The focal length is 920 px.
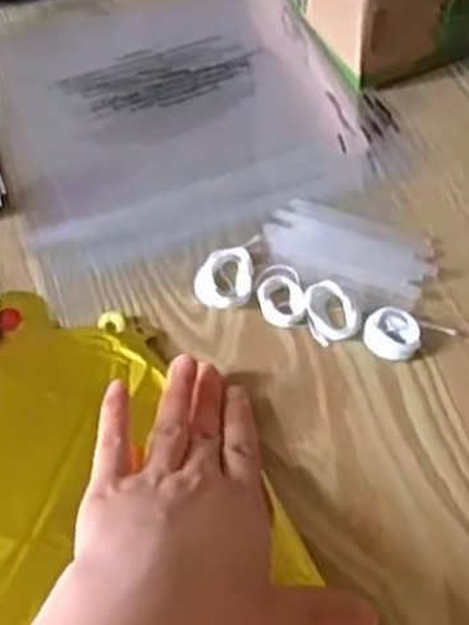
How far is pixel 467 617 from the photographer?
1.214ft

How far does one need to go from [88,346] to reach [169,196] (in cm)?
11.9

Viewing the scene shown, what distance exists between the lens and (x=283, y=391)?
0.444m

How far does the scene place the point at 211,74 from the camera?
59.0 centimetres

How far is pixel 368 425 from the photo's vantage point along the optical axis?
1.408 ft

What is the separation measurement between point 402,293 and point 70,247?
0.183 metres

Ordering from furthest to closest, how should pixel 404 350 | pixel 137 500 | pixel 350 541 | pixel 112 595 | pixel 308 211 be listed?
1. pixel 308 211
2. pixel 404 350
3. pixel 350 541
4. pixel 137 500
5. pixel 112 595

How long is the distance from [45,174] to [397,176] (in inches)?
8.07

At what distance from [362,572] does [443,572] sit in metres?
0.035

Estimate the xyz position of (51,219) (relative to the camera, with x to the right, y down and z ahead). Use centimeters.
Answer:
(-10.4, -5.3, 52.5)

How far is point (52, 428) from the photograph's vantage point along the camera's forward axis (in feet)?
1.415

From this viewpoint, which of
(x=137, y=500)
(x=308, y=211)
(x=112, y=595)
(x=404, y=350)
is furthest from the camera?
(x=308, y=211)

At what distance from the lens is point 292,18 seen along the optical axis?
61.8 cm

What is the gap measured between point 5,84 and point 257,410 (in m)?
0.295

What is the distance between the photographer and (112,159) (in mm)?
555

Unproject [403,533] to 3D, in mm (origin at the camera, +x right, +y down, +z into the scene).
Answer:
(74, 97, 393)

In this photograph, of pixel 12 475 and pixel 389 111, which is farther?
pixel 389 111

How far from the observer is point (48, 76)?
0.601 meters

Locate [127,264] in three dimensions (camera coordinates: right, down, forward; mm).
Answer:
(-58, -26, 500)

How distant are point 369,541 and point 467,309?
13.8 centimetres

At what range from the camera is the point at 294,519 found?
399mm

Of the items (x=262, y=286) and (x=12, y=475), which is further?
(x=262, y=286)

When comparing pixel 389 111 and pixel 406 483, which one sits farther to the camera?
pixel 389 111
